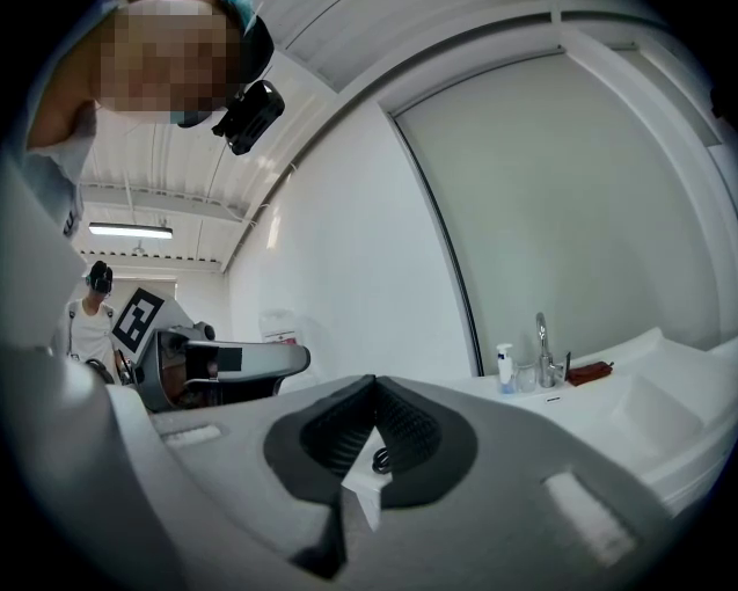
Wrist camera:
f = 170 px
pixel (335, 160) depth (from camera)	110.5 cm
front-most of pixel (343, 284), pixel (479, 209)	pixel (479, 209)
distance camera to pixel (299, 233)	134.5 cm
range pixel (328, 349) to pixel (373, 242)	72.5 cm
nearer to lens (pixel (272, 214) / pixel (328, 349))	pixel (328, 349)
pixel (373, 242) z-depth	88.7 cm
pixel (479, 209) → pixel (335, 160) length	106.1 cm
